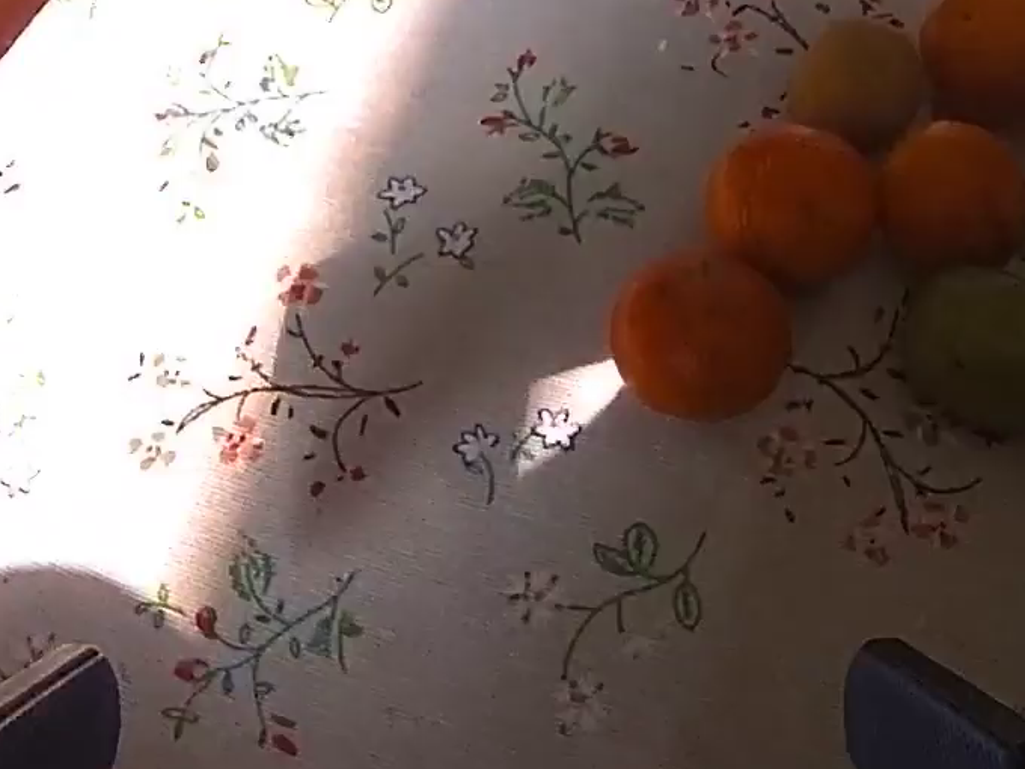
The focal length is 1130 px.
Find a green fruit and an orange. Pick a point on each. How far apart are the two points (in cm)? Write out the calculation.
Green fruit: pixel (997, 352), depth ≈ 18.2 cm
Orange: pixel (695, 324), depth ≈ 19.0 cm
Gap across the image ≈ 5.3 cm
Depth gap = 19.0 - 18.2 = 0.8 cm
Total distance = √(gap across the image² + depth gap²) = √(5.3² + 0.8²) = 5.4 cm
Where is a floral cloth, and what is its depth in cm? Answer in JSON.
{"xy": [210, 365], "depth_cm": 22.7}
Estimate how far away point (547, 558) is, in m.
0.198
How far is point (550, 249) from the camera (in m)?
0.228
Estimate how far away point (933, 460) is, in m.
0.195
